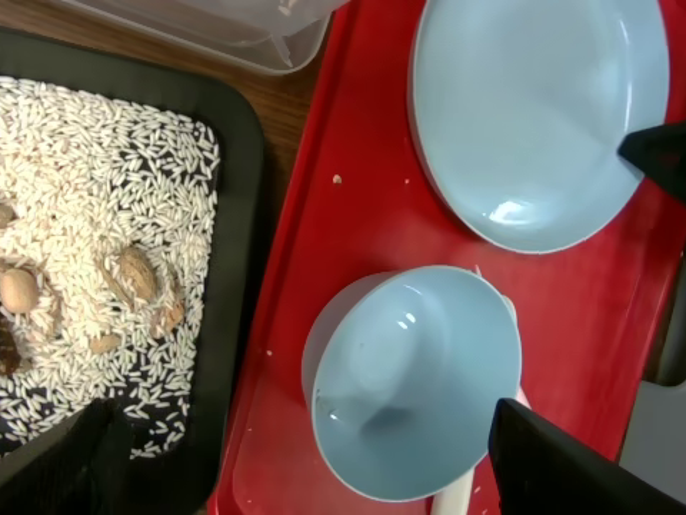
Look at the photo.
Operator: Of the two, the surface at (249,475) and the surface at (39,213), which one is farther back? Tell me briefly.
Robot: The surface at (249,475) is further away.
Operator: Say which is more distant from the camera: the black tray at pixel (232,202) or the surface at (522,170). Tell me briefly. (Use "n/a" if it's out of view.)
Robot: The surface at (522,170).
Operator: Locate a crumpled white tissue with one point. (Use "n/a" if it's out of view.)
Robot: n/a
